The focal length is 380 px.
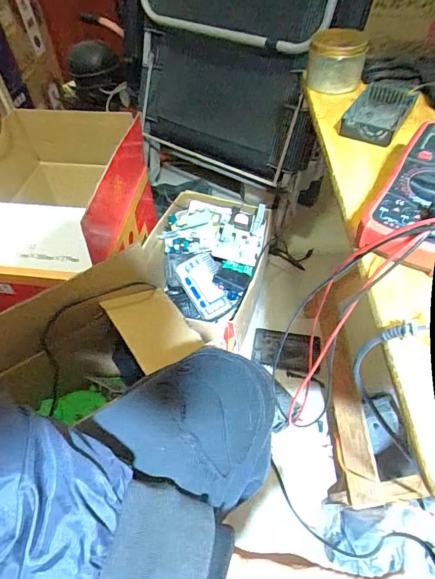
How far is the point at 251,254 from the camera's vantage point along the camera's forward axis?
2.895 ft

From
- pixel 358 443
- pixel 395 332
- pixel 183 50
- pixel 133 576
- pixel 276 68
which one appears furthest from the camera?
pixel 183 50

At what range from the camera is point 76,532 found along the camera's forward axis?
0.242 m

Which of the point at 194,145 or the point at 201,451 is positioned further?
the point at 194,145

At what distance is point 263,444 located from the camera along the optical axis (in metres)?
0.361

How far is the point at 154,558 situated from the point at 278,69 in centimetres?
89.6

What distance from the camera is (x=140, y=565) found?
0.253 meters

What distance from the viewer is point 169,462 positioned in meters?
0.323

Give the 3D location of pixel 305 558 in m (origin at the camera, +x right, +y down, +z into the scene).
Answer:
(0.151, 0.461, 0.653)

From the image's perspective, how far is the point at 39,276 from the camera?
2.378ft

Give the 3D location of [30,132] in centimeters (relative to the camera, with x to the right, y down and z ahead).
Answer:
(-44.0, -37.0, 89.8)

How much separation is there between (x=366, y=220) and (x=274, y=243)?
683 mm

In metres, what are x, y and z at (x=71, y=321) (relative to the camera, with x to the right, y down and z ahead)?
(-0.234, 0.052, 0.613)

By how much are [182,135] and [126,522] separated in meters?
0.972

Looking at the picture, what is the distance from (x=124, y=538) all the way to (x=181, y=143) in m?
0.980

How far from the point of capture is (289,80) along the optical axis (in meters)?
0.830

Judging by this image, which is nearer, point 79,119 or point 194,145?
point 79,119

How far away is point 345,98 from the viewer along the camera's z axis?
565mm

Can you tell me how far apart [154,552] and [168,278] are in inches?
27.19

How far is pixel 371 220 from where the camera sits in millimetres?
344

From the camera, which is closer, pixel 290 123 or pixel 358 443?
pixel 358 443

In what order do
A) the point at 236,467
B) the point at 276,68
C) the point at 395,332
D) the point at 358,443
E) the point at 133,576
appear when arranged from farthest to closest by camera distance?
the point at 276,68, the point at 358,443, the point at 236,467, the point at 395,332, the point at 133,576

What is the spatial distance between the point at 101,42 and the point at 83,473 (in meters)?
1.293
